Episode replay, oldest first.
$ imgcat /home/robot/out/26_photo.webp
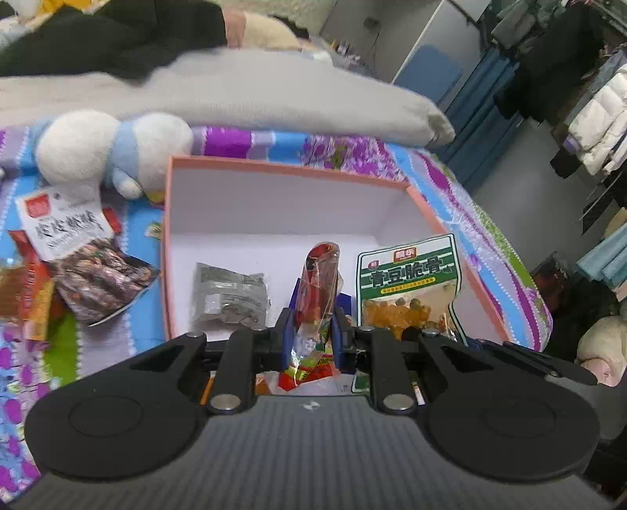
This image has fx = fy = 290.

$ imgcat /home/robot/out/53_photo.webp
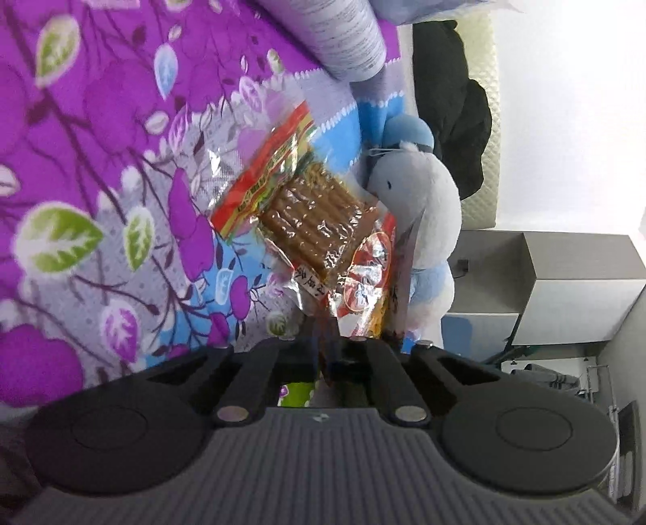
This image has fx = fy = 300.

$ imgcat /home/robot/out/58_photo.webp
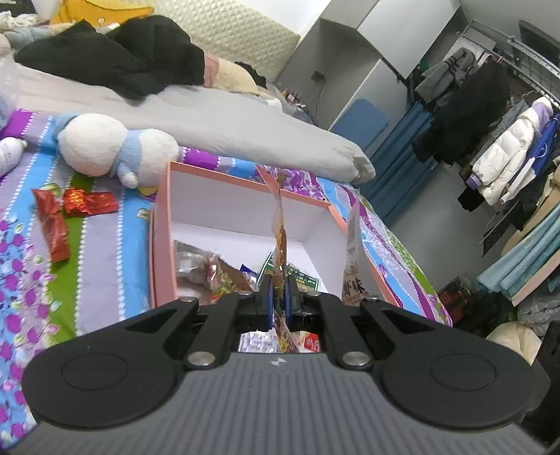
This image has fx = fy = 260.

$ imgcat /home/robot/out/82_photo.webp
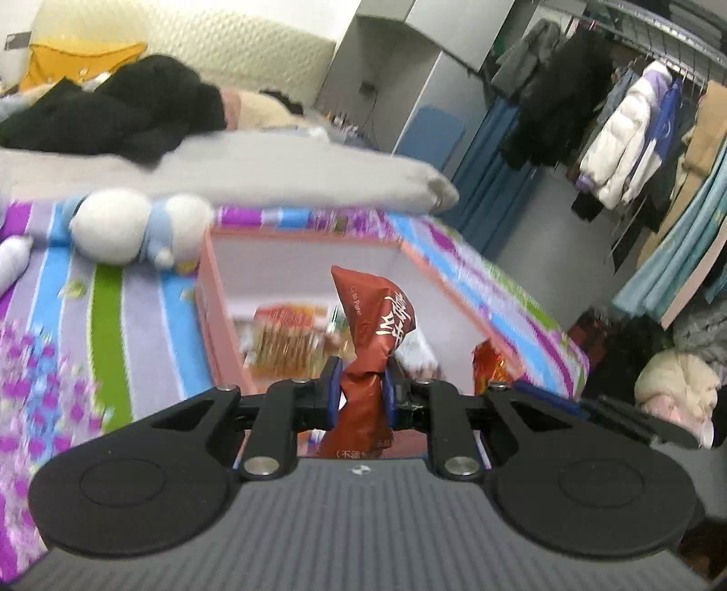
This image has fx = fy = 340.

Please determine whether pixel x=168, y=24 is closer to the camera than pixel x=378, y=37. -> Yes
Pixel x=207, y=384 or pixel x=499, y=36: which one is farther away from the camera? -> Pixel x=499, y=36
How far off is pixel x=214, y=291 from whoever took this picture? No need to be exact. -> 33 centimetres
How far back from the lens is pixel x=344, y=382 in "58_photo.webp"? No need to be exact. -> 5 centimetres
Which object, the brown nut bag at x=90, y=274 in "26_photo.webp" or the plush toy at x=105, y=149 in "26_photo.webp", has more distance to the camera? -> The plush toy
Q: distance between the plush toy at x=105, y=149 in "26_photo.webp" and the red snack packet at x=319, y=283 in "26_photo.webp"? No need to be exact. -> 31 centimetres
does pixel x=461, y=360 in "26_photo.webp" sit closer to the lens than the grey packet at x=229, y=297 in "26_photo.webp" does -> Yes
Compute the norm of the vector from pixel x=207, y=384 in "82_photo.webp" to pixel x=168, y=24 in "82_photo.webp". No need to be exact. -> 180 centimetres
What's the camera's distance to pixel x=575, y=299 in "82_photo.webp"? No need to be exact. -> 200 centimetres
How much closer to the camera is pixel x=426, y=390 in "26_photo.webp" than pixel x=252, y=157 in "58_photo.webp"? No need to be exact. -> 60 centimetres
